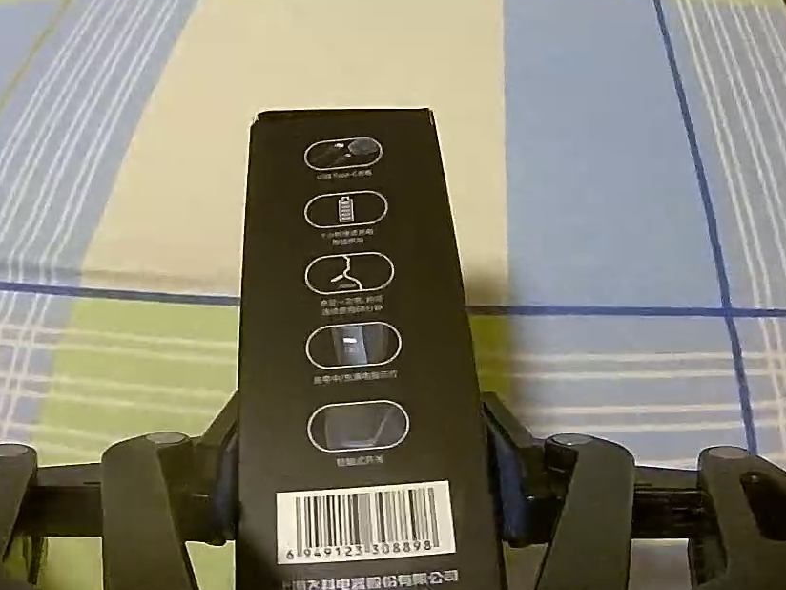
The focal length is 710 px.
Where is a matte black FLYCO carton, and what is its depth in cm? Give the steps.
Location: (357, 342)
Edges: (239, 357), (472, 357)
Size in the image = 472 - 239 = 233 px
True size ≈ 3.8 cm
Distance from the camera = focal length * true size / size in the image = 710 * 3.8 / 233 = 11.6 cm
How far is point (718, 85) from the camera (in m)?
0.277
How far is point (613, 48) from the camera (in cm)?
29.2
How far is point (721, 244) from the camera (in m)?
0.231
